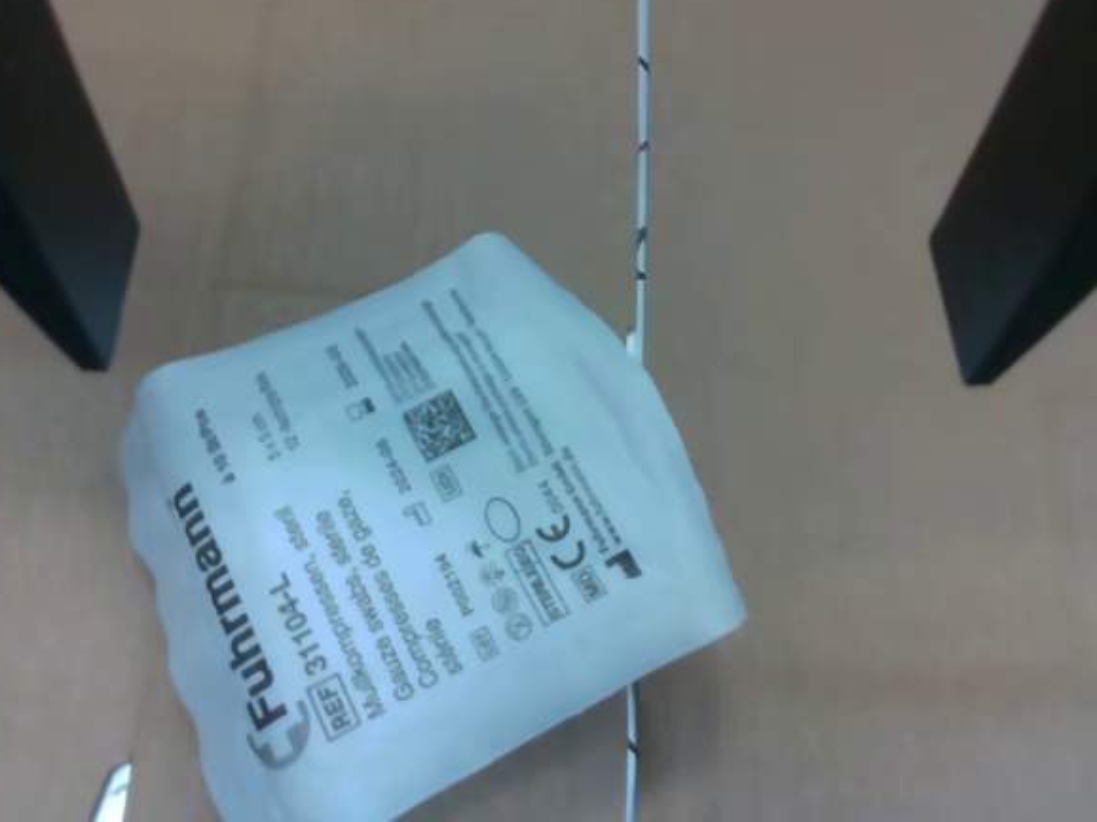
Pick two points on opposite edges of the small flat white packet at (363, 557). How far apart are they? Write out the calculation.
True size ~ 8.1 cm
Opposite edges: (167, 638), (676, 429)
Size in pixels = sqrt((676 - 167)**2 + (638 - 429)**2) = 550 px
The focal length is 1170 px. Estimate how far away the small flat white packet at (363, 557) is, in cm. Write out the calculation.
Distance = focal length * true size / size in pixels = 1170 * 8.1 / 550 = 17.2 cm
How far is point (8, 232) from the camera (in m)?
0.10
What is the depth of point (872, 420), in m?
0.21
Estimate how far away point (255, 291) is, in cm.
21.0
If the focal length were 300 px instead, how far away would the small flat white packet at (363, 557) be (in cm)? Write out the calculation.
Distance = focal length * true size / size in pixels = 300 * 8.1 / 550 = 4.4 cm
